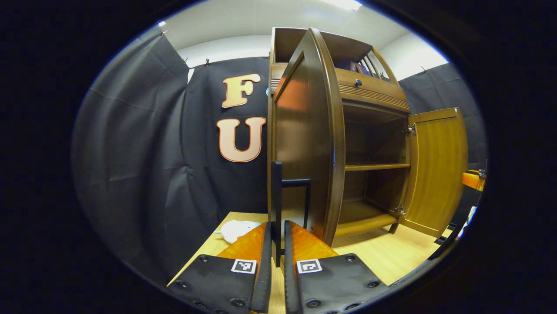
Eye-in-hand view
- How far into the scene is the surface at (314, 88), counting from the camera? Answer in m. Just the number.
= 0.129
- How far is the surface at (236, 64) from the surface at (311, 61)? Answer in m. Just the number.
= 1.163
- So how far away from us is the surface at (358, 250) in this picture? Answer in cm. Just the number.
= 35.6
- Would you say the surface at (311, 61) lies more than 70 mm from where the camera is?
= Yes.
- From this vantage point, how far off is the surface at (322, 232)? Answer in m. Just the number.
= 0.109
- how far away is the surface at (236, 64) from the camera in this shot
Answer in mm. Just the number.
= 886
